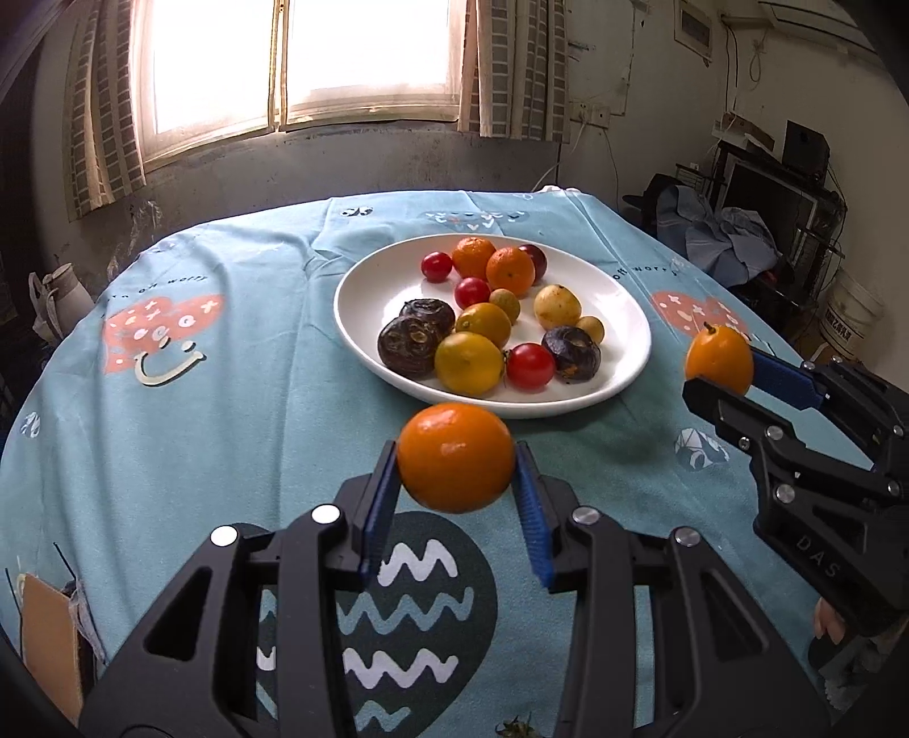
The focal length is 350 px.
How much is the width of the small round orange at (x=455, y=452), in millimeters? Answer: around 37 millimeters
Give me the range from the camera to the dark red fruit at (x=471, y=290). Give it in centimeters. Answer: around 28.1 centimeters
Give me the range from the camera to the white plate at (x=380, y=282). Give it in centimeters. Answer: around 30.4 centimeters
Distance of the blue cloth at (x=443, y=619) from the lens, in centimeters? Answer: around 12.4 centimeters
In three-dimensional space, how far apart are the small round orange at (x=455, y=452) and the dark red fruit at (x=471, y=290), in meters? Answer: around 0.201 meters
